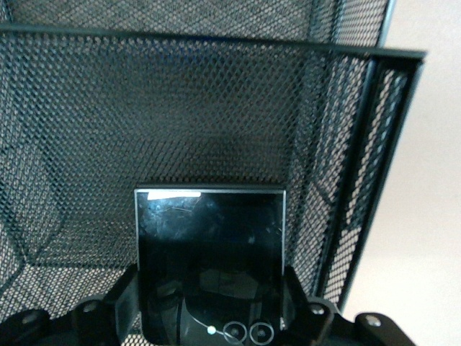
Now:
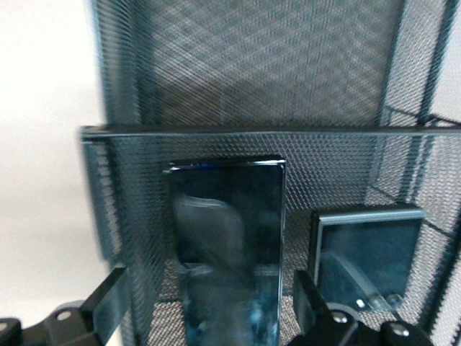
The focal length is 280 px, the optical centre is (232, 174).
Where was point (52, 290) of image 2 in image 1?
out of view
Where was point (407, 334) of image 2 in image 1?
on the gripper
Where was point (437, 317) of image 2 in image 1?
hidden
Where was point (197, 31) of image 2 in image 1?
out of view
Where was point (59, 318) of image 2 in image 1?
on the gripper
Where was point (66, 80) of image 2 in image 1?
out of view
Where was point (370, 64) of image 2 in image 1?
out of view
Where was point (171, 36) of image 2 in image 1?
out of view
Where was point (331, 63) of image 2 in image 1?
out of view
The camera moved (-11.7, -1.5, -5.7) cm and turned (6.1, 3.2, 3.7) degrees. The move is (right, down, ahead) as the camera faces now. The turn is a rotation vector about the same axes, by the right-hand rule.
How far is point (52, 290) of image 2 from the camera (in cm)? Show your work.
In image 1: out of view, so can't triangulate
Depth ≈ 34.6 cm
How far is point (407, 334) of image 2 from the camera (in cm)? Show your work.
In image 1: it moves with the camera, so can't triangulate
Depth ≈ 9.3 cm
